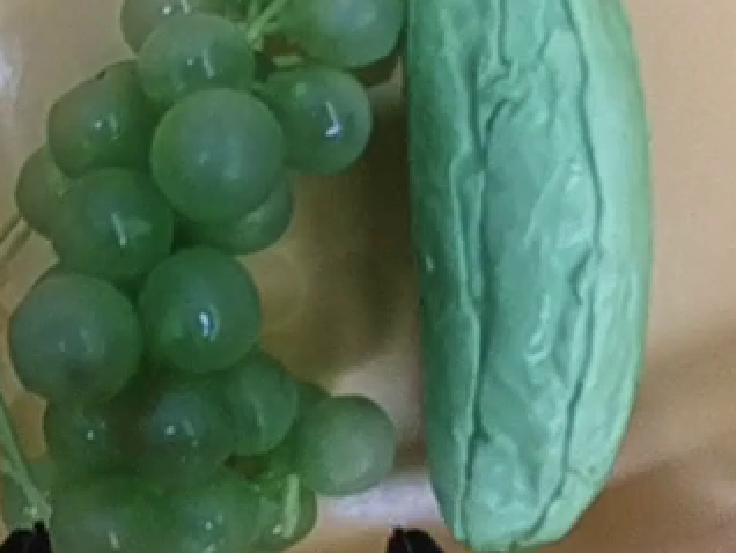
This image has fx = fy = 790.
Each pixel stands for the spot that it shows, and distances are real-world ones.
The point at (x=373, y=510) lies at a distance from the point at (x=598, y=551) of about 2.0 inches.
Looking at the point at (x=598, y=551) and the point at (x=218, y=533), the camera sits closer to the point at (x=218, y=533).
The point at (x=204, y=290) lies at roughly 4.2 inches from the camera.
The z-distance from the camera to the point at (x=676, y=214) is 6.0 inches.
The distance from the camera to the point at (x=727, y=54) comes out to 5.7 inches.
